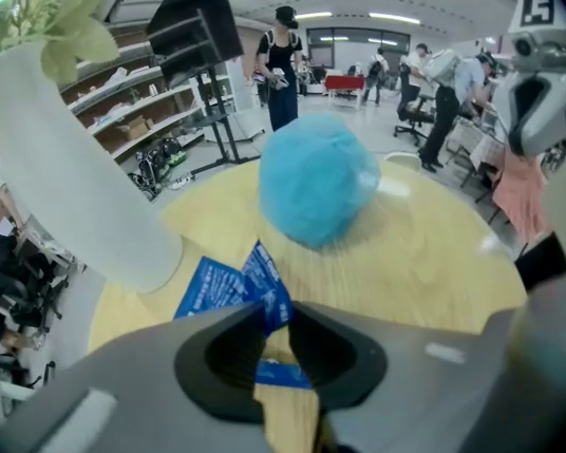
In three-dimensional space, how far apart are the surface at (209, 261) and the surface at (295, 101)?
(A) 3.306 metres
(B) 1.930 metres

B

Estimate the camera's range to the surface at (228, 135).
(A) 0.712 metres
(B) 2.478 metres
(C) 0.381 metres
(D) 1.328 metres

D

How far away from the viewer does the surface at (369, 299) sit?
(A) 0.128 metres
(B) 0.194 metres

A

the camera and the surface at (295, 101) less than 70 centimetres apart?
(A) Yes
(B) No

B

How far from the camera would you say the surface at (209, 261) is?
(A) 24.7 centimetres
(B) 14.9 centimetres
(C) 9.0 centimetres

B

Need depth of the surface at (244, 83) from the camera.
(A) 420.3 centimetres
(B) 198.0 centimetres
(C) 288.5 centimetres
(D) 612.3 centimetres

C

